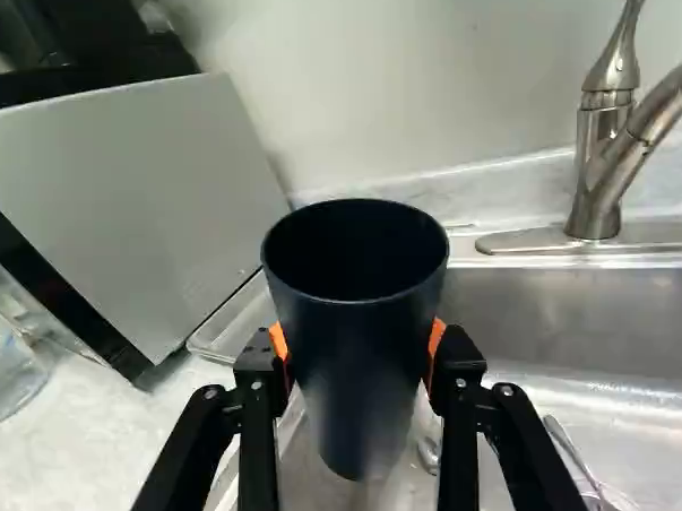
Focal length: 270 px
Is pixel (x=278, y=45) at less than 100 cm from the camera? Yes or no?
yes
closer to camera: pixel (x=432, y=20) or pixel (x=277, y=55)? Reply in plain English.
The nearer to the camera, of pixel (x=432, y=20) and pixel (x=277, y=55), is pixel (x=432, y=20).
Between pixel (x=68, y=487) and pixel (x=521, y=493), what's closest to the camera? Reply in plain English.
Of pixel (x=68, y=487) and pixel (x=521, y=493), the camera is closer to pixel (x=521, y=493).
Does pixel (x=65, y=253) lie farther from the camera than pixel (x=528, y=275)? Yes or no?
no
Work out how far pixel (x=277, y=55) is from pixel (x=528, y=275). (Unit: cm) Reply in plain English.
The estimated distance from pixel (x=528, y=275) to pixel (x=277, y=55) is 51.6 cm.
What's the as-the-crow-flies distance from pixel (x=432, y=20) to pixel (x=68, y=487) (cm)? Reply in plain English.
Measured point to point, pixel (x=432, y=20) and pixel (x=68, y=487) are 74.1 cm apart.
